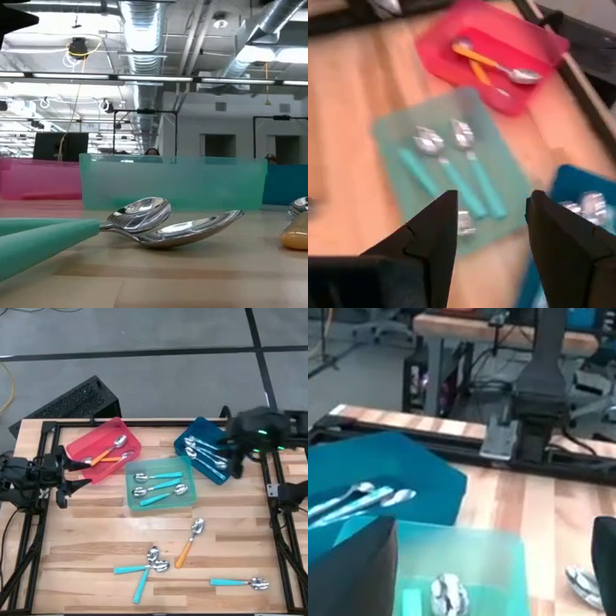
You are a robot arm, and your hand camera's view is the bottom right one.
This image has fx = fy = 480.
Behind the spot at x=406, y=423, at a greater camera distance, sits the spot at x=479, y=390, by 213.9 cm.
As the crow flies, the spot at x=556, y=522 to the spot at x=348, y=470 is 29.7 cm.
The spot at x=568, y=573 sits 53.2 cm from the camera.
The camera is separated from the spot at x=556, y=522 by 65.2 cm.
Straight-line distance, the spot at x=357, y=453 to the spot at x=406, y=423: 23.5 cm.
